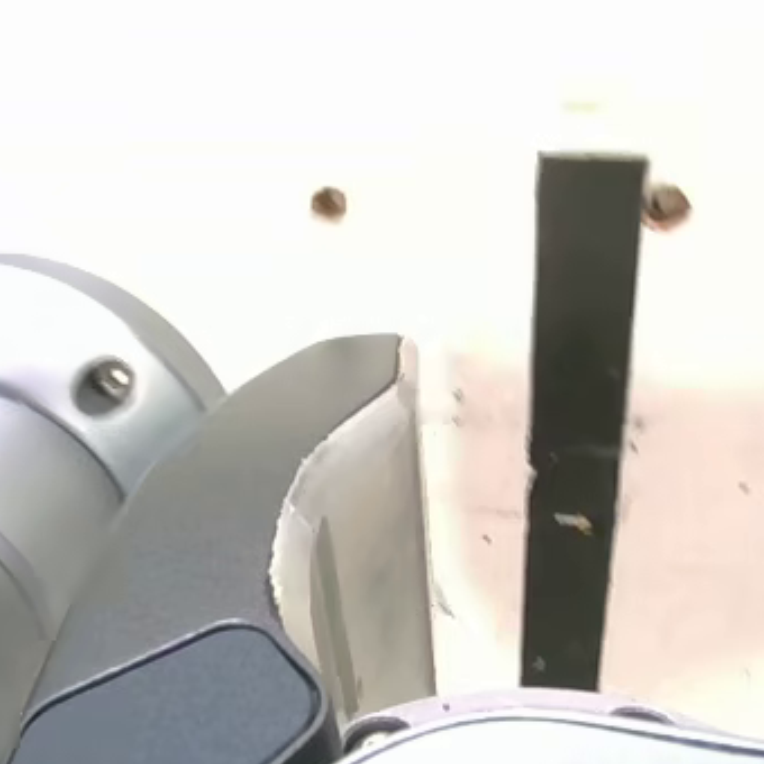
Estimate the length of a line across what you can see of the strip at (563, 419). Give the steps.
Physical span ≈ 2.0 cm
Edges: (530, 417), (625, 424)
Span in the image = sqrt((625 - 530)^2 + (424 - 417)^2) = 95 px
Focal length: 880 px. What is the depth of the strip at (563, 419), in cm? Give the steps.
Depth = focal length * physical span / span in the image = 880 * 2.0 / 95 = 18.5 cm
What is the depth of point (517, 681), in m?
0.228
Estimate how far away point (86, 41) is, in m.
0.166
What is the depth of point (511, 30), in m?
0.152
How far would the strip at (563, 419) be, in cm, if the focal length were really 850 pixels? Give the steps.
Depth = focal length * physical span / span in the image = 850 * 2.0 / 95 = 17.9 cm
